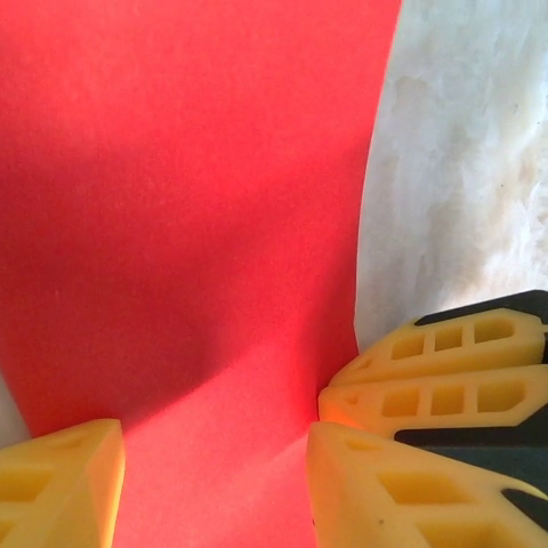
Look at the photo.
For the fingers to point straight at the red paper near (162,206), how much horizontal and vertical travel is needed? A rough figure will do. About 1 cm left and 4 cm up.
Quick check: fingertips to the red paper near (162,206), along the approach axis, how far? A rough figure will do. 2 cm from the fingertips.
